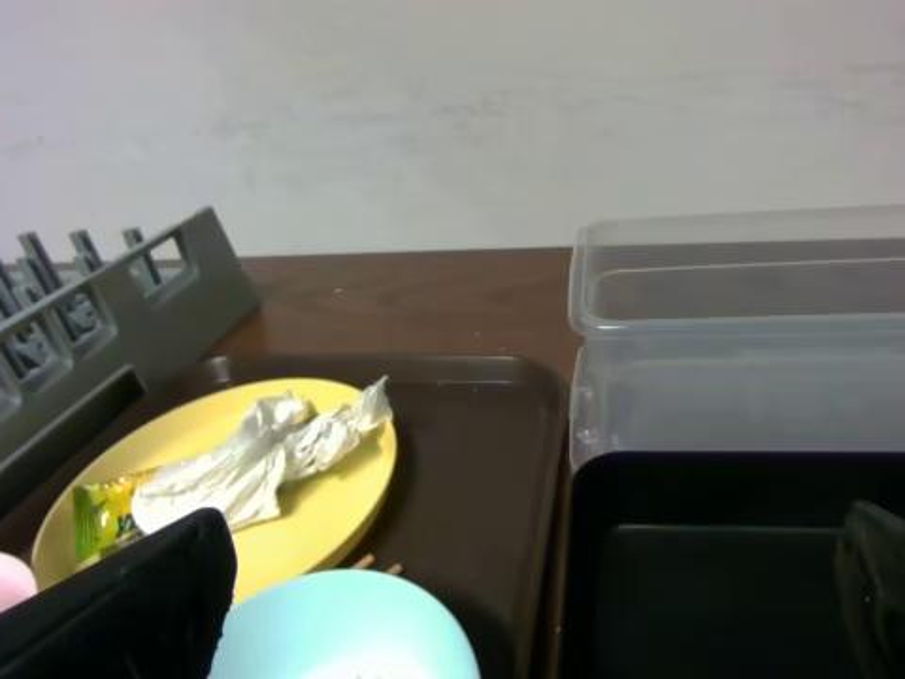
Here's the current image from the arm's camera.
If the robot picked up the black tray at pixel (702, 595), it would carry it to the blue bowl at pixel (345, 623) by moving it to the left in the frame.
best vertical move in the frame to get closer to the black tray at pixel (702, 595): down
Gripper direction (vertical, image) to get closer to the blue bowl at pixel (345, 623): down.
